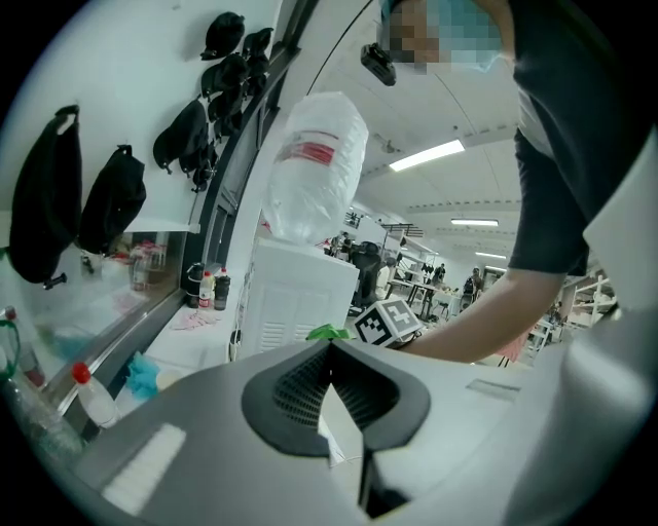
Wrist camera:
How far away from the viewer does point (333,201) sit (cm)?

37.3

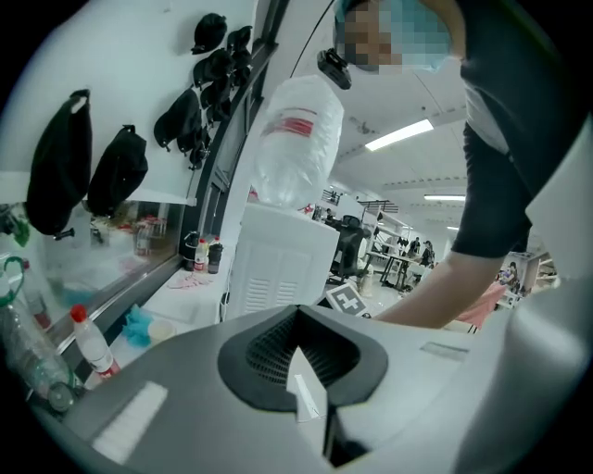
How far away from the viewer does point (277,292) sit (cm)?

36.6

